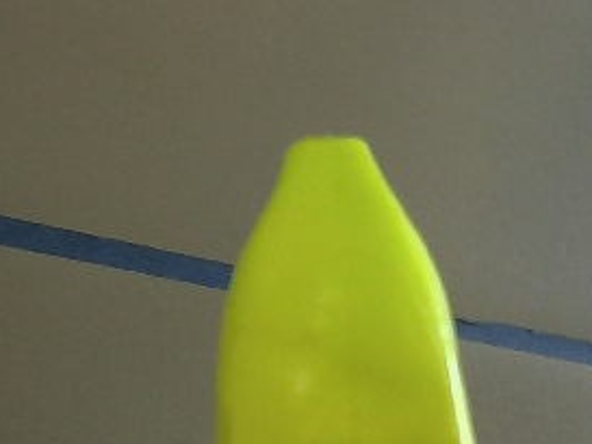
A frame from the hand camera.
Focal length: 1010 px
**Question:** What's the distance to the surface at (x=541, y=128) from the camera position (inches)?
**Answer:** roughly 17.8in

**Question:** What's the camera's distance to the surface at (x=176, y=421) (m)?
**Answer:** roughly 0.379m

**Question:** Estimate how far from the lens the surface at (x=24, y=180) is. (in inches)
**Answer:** roughly 13.6in

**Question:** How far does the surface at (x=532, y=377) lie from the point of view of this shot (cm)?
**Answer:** roughly 45.8cm

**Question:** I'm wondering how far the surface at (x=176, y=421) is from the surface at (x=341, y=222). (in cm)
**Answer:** roughly 26.6cm

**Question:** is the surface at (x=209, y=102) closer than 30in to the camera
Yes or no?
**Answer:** yes

